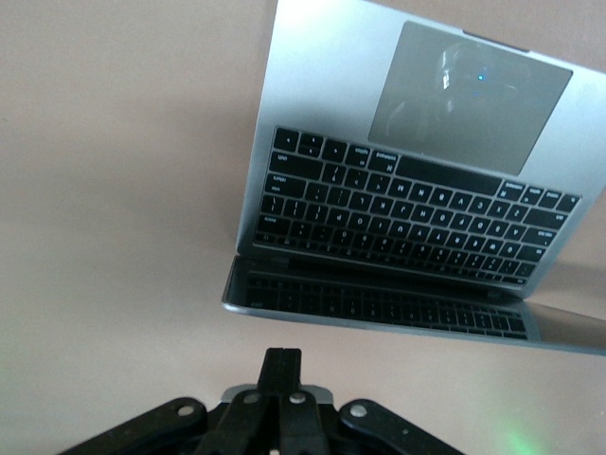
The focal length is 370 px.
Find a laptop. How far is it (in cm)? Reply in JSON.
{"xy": [428, 168], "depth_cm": 29.7}
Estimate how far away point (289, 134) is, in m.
0.28
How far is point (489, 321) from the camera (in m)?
0.32
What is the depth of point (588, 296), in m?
0.39
